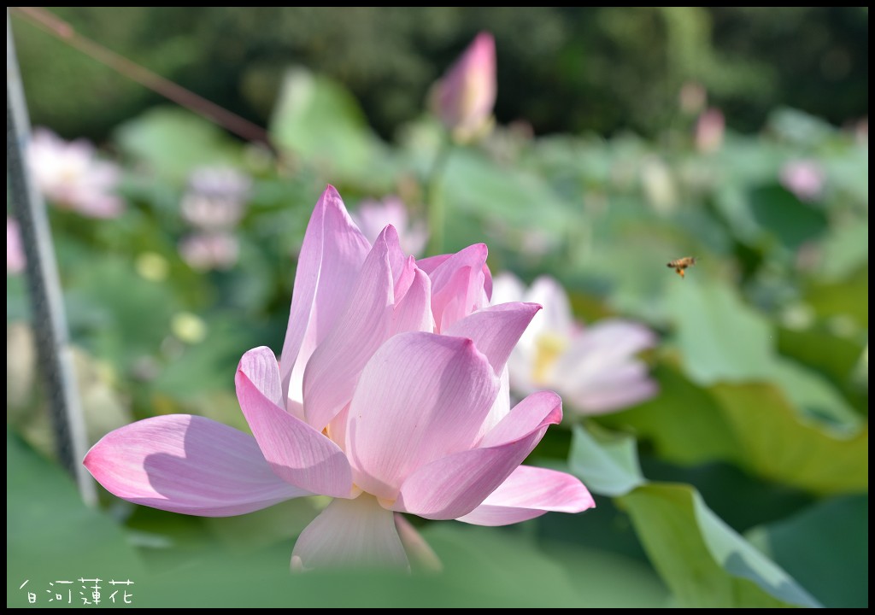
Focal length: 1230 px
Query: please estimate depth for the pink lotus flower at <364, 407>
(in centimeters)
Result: 49.4 cm.
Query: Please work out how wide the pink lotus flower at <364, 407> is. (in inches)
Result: 7.3 in.
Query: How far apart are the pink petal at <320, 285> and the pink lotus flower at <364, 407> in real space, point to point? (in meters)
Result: 0.057 m.
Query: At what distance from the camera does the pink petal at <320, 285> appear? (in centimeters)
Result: 51.5 cm.
